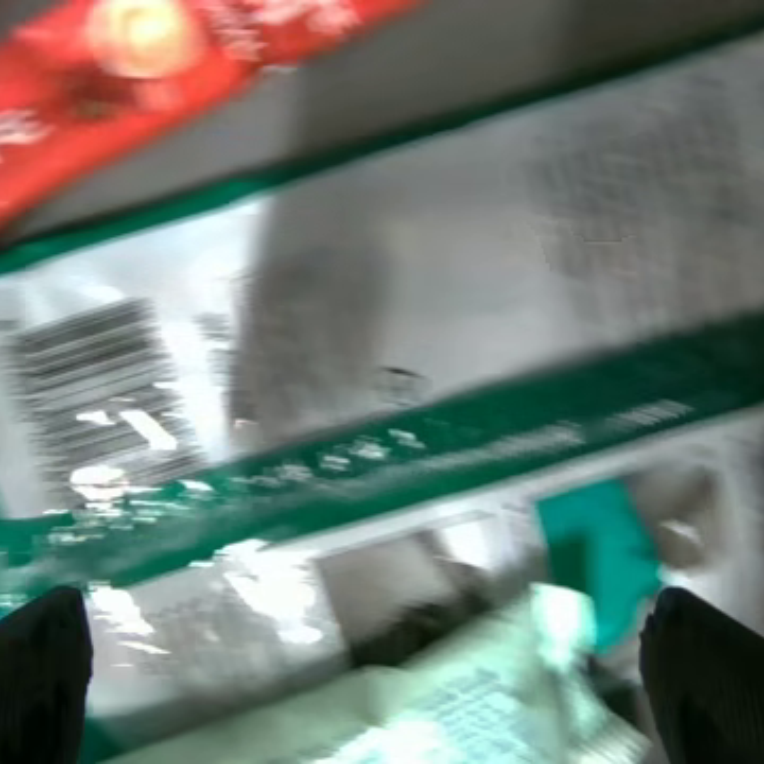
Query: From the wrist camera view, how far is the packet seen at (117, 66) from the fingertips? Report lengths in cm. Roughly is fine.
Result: About 11 centimetres
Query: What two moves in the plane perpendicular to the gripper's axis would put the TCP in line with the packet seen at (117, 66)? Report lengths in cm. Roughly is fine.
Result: Left by 5 centimetres, up by 7 centimetres
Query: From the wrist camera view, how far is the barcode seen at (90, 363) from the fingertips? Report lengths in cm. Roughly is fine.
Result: About 8 centimetres
